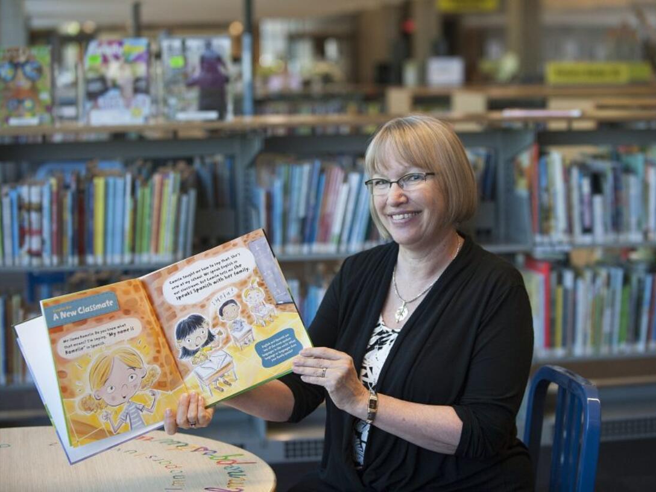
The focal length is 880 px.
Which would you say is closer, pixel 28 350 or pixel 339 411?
pixel 28 350

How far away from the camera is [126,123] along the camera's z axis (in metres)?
3.64

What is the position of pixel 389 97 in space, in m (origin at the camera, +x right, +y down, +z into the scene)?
(0.58, -1.42, 8.37)

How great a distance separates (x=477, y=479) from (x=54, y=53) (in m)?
2.69

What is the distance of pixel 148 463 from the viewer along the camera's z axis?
1.90 metres

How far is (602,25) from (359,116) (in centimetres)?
1898

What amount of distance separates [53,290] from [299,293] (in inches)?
42.3

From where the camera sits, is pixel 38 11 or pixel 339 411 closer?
pixel 339 411

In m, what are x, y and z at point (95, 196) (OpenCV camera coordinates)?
(-0.96, -0.21, 3.66)

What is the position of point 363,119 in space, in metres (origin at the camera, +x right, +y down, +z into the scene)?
(0.16, -0.56, 3.87)

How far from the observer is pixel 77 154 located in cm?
381

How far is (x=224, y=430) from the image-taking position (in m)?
3.91

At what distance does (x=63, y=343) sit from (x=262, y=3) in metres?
5.67

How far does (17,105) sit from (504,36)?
59.2ft

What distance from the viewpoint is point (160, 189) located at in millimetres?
3658

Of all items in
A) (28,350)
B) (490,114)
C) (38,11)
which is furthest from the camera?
(38,11)

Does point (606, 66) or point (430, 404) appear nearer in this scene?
point (430, 404)

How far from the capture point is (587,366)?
4.41m

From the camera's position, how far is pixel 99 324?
1.69 metres

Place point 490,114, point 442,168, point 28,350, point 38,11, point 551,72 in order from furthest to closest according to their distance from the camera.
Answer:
1. point 551,72
2. point 38,11
3. point 490,114
4. point 442,168
5. point 28,350

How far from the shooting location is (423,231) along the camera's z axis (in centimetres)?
204

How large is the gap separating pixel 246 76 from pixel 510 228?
2267 mm

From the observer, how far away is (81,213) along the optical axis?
12.1ft
